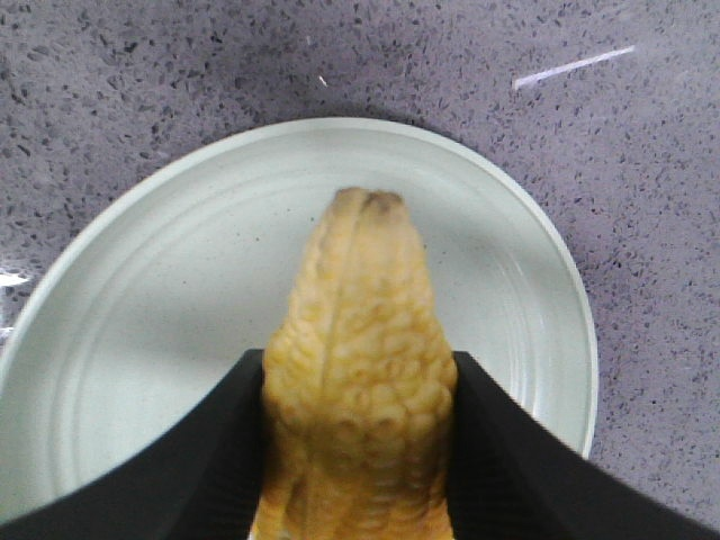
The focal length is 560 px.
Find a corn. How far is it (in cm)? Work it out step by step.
Pixel: (358, 388)
Edge pixels: (263, 362), (453, 368)
Span in pixels = sqrt((453 - 263)**2 + (368 - 362)**2) = 190 px
Physical span ~ 3.5 cm
Distance from the camera = focal length * physical span / span in pixels = 560 * 3.5 / 190 = 10.3 cm
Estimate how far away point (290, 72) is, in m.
0.179
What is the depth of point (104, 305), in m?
0.161
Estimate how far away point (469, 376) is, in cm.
10.4
